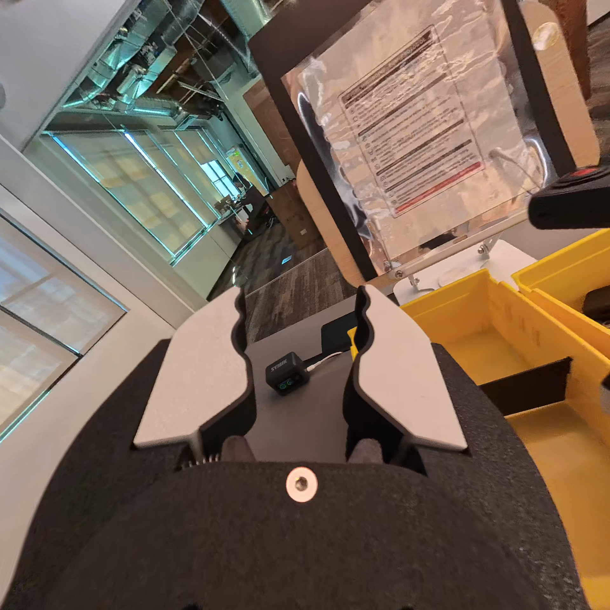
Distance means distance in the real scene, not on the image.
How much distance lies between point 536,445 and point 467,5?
49.2cm

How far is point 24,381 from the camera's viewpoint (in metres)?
2.000

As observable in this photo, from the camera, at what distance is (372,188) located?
14.62 inches

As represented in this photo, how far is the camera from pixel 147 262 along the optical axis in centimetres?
321.2

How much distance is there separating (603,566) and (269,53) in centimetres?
67.6

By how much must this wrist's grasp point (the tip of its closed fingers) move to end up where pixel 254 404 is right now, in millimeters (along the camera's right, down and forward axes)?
(-13, 38, -69)

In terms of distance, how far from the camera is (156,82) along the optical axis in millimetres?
4393

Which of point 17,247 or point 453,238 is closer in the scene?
point 453,238

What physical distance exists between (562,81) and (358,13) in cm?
25.3

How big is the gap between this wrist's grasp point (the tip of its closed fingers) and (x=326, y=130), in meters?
0.319

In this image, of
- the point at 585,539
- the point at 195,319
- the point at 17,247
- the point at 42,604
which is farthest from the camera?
the point at 17,247

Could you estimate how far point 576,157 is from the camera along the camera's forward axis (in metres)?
0.314

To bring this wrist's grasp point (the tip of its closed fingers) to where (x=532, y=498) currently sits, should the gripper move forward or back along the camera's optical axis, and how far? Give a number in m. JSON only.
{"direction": "back", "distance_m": 0.092}

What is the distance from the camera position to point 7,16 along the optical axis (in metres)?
1.882

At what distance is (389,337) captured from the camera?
93 millimetres

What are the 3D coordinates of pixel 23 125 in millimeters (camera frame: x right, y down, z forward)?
(-2493, -1589, 2268)

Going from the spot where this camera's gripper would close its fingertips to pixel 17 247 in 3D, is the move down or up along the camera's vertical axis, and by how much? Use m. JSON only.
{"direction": "up", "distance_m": 0.529}

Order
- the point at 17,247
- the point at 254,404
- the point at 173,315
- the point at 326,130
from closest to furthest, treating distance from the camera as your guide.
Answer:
the point at 254,404, the point at 326,130, the point at 17,247, the point at 173,315

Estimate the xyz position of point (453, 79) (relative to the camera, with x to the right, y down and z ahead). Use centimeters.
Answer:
(18.3, -27.7, 31.5)

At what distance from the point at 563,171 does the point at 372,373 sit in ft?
1.404

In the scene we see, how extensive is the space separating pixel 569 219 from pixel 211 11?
541.2 cm

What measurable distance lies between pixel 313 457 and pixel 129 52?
13.576ft

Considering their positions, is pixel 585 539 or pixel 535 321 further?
pixel 535 321

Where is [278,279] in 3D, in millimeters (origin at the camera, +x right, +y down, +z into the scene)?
(-330, -311, 3147)

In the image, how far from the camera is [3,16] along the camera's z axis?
1.882 m

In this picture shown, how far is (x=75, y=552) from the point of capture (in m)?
0.043
